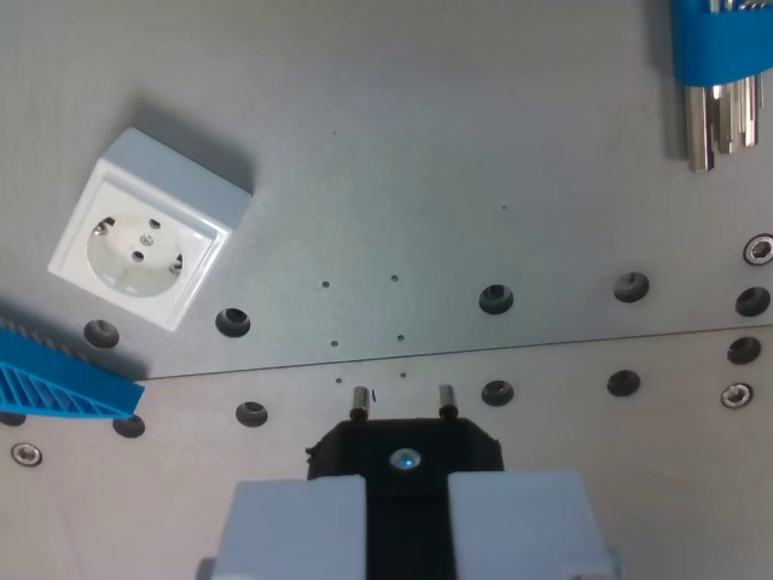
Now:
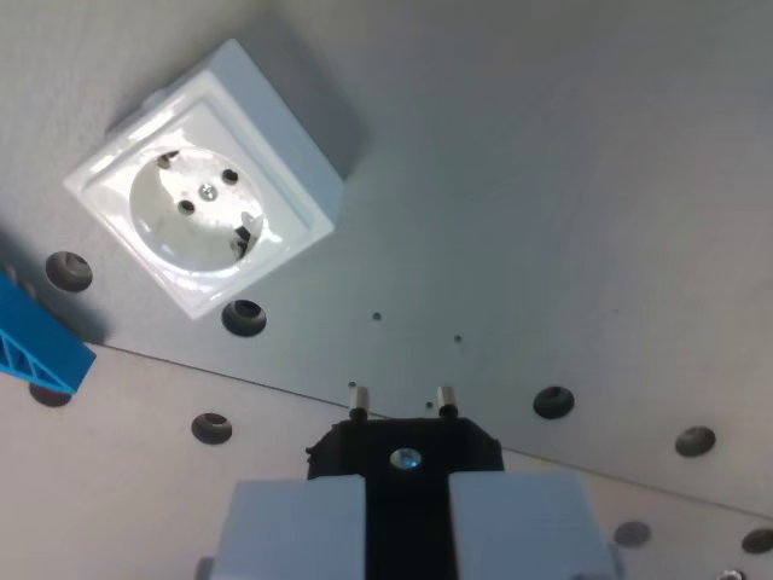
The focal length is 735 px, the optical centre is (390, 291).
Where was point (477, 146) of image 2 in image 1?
[331, 129]
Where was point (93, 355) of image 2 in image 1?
[142, 388]
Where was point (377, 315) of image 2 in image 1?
[325, 284]
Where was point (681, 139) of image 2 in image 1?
[479, 59]
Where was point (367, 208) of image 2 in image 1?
[277, 207]
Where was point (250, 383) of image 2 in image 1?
[261, 370]
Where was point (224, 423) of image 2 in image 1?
[259, 408]
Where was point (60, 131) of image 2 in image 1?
[52, 238]
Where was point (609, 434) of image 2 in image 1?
[554, 309]
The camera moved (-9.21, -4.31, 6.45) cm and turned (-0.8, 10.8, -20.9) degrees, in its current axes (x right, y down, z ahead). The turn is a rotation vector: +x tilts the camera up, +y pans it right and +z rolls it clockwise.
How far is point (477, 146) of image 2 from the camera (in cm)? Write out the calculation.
In image 1: (331, 129)
Lens distortion: small
Corrected for the turn = (331, 129) rotated by (0.8, -10.8, 20.9) degrees = (257, 78)
Shift in x = 257 - 477 = -220 px
Pixels from centre = 257 - 390 = -133 px
Depth = (focal length · move right - pixels from centre · move ahead) / shift = (735 · (-9.21) - (-133) · 6.45) / (-220) = (-6769.35 - (-857.85)) / (-220) = -5911.5 / (-220) = 26.9 cm
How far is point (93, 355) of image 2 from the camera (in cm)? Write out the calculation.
In image 1: (142, 388)
Lens distortion: small
Corrected for the turn = (142, 388) rotated by (0.8, -10.8, 20.9) degrees = (-40, 256)
Shift in x = -40 - 93 = -133 px
Pixels from centre = -40 - 390 = -430 px
Depth = (focal length · move right - pixels from centre · move ahead) / shift = (735 · (-9.21) - (-430) · 6.45) / (-133) = (-6769.35 - (-2773.5)) / (-133) = -3995.85 / (-133) = 30.0 cm
